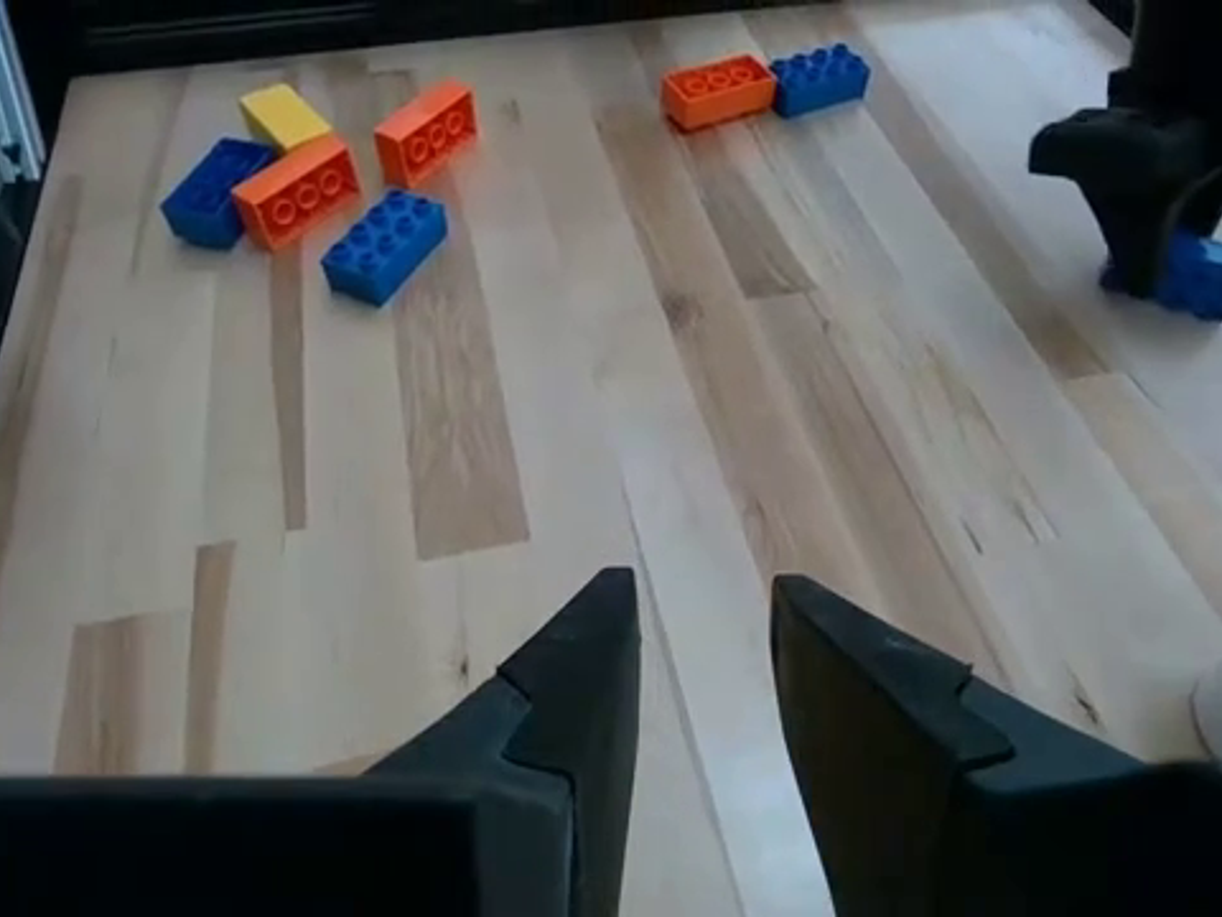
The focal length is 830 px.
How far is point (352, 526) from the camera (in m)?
0.345
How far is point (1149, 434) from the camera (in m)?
0.383
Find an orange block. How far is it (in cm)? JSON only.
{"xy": [304, 187], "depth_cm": 43.8}
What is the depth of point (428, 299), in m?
0.423
